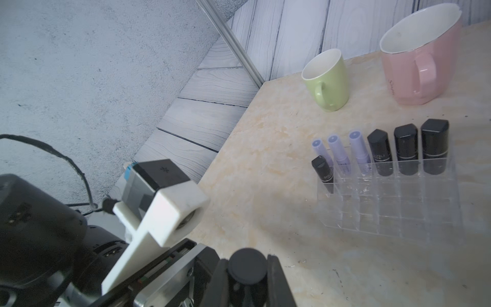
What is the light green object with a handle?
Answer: It is a mug.
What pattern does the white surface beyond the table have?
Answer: Planks with dark gaps
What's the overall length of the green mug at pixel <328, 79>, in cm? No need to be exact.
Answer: 12 cm
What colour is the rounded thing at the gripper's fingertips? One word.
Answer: Black
